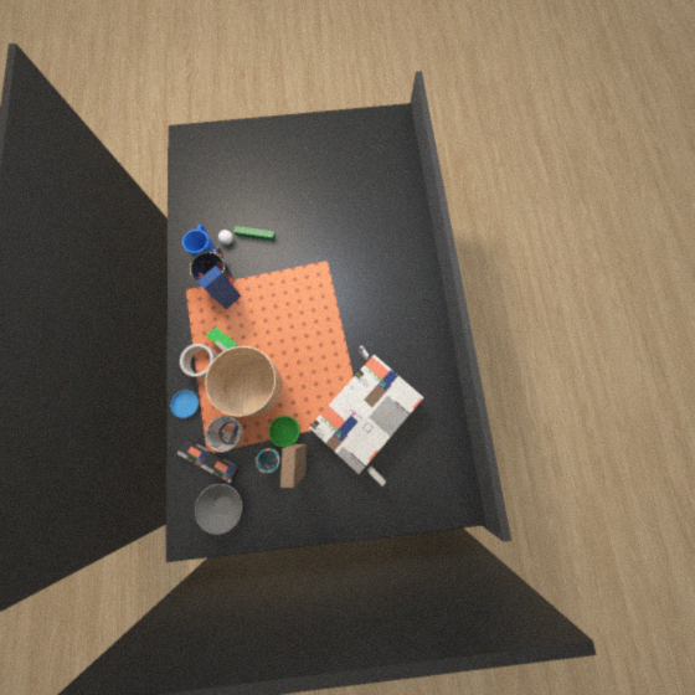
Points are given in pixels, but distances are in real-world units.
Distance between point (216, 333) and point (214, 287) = 140 millimetres
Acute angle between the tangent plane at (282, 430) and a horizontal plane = 1°
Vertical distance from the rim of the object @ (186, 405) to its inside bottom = 14 millimetres
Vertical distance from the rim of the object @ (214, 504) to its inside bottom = 37 millimetres
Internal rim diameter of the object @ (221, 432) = 86 millimetres
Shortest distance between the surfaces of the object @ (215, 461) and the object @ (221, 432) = 30 millimetres
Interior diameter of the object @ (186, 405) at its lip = 73 millimetres
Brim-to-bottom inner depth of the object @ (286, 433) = 26 millimetres
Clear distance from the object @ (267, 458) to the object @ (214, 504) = 86 millimetres
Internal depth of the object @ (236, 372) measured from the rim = 133 millimetres
